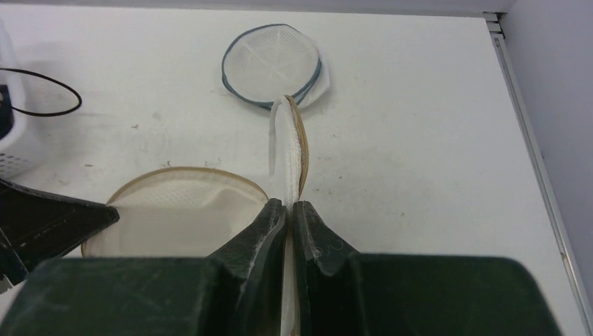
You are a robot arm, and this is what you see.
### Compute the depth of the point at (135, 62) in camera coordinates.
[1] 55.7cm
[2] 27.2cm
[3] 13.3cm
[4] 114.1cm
1

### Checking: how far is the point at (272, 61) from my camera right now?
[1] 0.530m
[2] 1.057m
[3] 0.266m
1

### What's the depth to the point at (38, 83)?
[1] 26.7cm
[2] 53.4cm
2

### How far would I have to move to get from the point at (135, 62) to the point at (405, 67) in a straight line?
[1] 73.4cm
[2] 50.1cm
2

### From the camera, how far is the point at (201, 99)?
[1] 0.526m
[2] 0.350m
1

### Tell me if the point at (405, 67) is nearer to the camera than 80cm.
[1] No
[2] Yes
2

